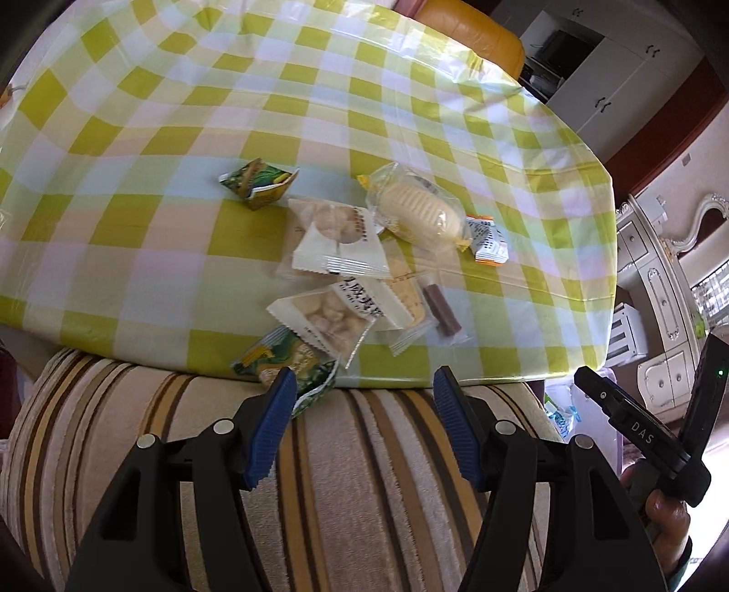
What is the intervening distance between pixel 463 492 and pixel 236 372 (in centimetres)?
14.5

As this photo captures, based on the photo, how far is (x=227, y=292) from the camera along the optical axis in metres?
0.17

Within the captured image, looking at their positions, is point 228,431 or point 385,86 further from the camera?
point 385,86

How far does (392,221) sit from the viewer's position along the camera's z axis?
0.21m

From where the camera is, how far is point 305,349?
0.15 metres

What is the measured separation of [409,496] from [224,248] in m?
0.20

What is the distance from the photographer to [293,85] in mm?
314

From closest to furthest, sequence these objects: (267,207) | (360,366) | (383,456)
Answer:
1. (383,456)
2. (360,366)
3. (267,207)

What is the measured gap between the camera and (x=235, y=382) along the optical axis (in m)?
0.15

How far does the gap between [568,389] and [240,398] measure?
62.8cm

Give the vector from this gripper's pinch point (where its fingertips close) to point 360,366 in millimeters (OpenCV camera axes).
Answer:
(-3, 8, 57)

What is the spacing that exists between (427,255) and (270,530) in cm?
24.2

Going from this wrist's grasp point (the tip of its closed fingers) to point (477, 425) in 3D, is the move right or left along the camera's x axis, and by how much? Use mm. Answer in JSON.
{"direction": "right", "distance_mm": 35}

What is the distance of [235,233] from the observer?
192 mm

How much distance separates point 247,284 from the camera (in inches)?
7.10

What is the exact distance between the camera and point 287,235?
208 mm

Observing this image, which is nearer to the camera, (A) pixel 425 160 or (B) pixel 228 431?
(B) pixel 228 431

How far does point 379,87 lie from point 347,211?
362mm

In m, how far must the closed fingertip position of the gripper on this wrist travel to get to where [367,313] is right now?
0.05

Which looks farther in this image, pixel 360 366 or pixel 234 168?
pixel 234 168

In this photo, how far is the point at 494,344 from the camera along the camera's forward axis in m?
0.24

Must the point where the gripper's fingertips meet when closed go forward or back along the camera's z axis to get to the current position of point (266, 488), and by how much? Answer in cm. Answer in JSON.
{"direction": "back", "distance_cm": 3.5}

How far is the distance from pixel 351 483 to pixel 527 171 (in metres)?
0.55

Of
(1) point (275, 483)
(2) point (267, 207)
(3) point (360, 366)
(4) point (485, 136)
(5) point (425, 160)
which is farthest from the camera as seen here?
(4) point (485, 136)

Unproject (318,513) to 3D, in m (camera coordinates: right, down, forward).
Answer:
(-0.020, 0.090, 0.094)

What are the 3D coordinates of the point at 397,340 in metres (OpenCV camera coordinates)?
(0.023, 0.027, 0.199)

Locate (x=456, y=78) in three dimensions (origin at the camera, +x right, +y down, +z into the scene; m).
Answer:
(0.195, -0.485, 0.436)
